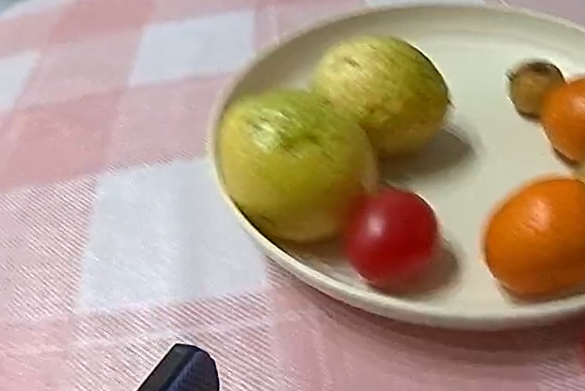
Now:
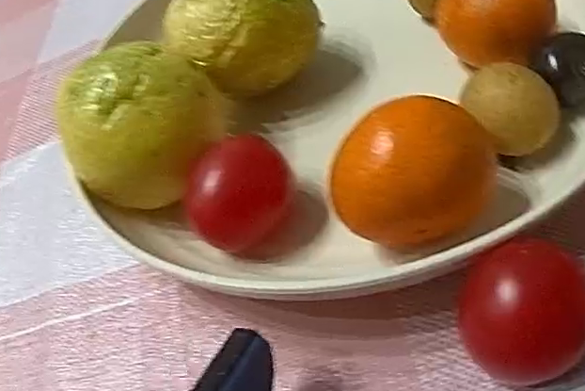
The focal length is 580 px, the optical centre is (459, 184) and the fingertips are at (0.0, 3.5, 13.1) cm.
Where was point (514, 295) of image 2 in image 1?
out of view
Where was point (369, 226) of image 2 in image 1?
[515, 274]
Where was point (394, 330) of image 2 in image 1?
[517, 360]
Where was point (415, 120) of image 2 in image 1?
[570, 196]
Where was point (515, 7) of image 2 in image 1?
out of view
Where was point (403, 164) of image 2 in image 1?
[562, 228]
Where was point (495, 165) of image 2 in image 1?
out of view
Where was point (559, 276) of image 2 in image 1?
out of view
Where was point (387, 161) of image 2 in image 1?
[548, 224]
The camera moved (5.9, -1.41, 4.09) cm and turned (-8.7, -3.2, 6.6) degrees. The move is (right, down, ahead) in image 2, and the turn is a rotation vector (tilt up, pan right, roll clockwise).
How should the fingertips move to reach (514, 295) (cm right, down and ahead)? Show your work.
Match in image 1: out of view, so can't triangulate
Estimated depth ≈ 13.7 cm
Right of the camera = (x − centre x) × depth / focal length = (514 − 459) × 13.7 / 580 = 1.3 cm
Down from the camera = (y − centre y) × depth / focal length = (295 − 184) × 13.7 / 580 = 2.6 cm
From the fingertips = (right, down, depth) − fingertips = (1.3, 2.6, 13.7) − (0.0, 3.5, 13.1) = (1.3, -0.9, 0.6) cm
Between the fingers? maybe
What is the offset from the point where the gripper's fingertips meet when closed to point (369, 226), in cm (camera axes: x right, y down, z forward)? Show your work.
Match in image 1: (515, 274)
Lens distortion: small
Corrected for the turn = (515, 274) rotated by (8.7, 3.2, -6.6) degrees = (552, 177)
Shift in x = 552 − 369 = 183 px
Pixels from centre = 552 − 459 = 93 px
Depth = (focal length × move right − pixels from centre × move ahead) / shift = (580 × 5.9 − 93 × 4.09) / 183 = (3422 − 380.37) / 183 = 3041.63 / 183 = 16.6 cm
Right of the camera = (x − centre x) × depth / focal length = (369 − 459) × 16.6 / 580 = -2.6 cm
Down from the camera = (y − centre y) × depth / focal length = (226 − 184) × 16.6 / 580 = 1.2 cm
From the fingertips = (right, down, depth) − fingertips = (-2.6, 1.2, 16.6) − (0.0, 3.5, 13.1) = (-2.6, -2.3, 3.5) cm
Between the fingers? no
